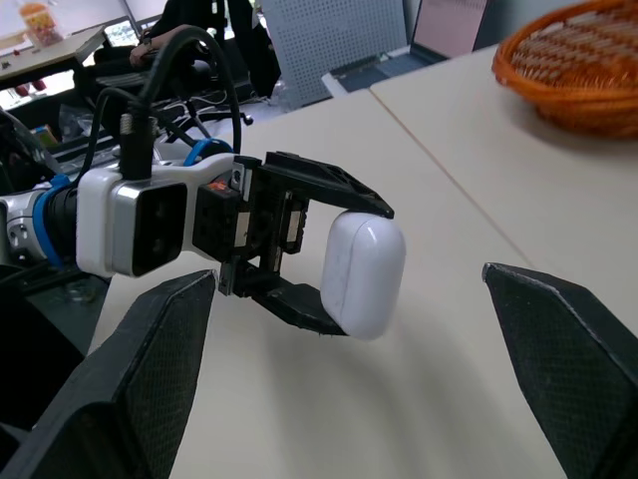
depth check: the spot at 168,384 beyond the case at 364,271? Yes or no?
no
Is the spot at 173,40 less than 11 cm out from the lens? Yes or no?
no
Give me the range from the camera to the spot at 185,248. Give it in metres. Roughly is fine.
0.21 m
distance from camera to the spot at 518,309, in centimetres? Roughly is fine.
9 cm
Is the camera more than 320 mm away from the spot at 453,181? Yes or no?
yes
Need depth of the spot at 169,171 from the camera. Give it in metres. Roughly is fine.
0.20 m
